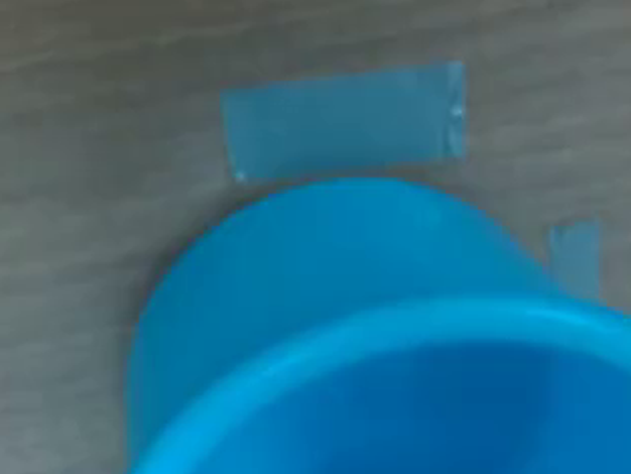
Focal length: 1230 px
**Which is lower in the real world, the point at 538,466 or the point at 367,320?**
the point at 538,466

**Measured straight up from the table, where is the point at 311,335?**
approximately 2.9in

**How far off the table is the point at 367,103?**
approximately 0.0in

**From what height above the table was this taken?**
approximately 8.3in

